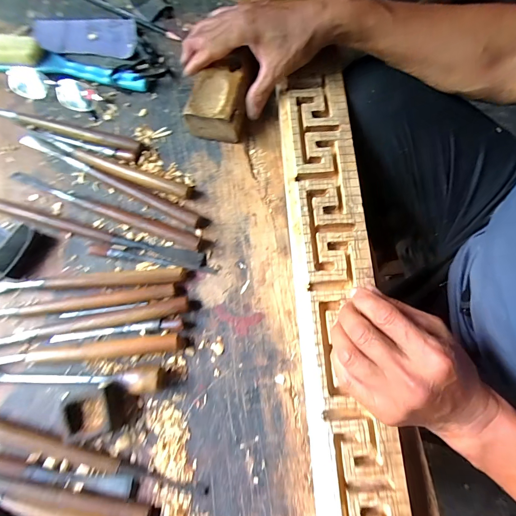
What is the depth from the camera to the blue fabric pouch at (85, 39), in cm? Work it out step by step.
Opposite edges: (33, 35), (138, 39)
Physical span parallel to the image plane ~ 14.9 cm
Apparent span = sqrt((138 - 33)**2 + (39 - 35)**2) = 105 px
Focal length ~ 320 px
Distance from the camera = focal length * physical span / apparent span = 320 * 14.9 / 105 = 45.4 cm
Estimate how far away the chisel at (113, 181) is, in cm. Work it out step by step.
Opposite edges: (26, 135), (207, 225)
Physical span parallel to the image plane ~ 24.8 cm
Apparent span = sqrt((207 - 26)**2 + (225 - 135)**2) = 202 px
Distance from the camera = focal length * physical span / apparent span = 320 * 24.8 / 202 = 39.3 cm
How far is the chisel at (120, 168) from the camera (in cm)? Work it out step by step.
Opposite edges: (63, 148), (192, 192)
Physical span parallel to the image plane ~ 16.9 cm
Apparent span = sqrt((192 - 63)**2 + (192 - 148)**2) = 136 px
Distance from the camera = focal length * physical span / apparent span = 320 * 16.9 / 136 = 39.8 cm
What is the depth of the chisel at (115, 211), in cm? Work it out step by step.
Opposite edges: (15, 174), (200, 245)
Physical span parallel to the image plane ~ 23.7 cm
Apparent span = sqrt((200 - 15)**2 + (245 - 174)**2) = 198 px
Distance from the camera = focal length * physical span / apparent span = 320 * 23.7 / 198 = 38.3 cm
